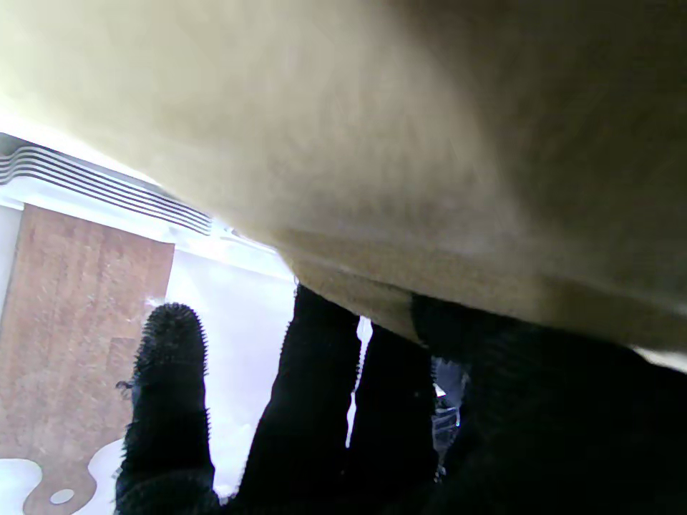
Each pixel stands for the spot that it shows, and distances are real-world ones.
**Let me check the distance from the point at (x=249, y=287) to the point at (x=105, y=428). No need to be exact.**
about 0.26 meters

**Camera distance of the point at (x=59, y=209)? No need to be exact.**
about 0.42 meters

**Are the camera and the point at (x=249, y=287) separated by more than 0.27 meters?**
yep

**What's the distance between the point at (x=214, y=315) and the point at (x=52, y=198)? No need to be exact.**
about 0.24 meters

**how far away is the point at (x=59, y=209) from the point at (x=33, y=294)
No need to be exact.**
about 0.09 meters

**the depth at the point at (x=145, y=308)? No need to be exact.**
about 0.49 meters

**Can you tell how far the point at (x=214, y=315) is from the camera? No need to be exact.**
about 0.57 meters

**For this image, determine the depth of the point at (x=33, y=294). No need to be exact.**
about 0.40 meters

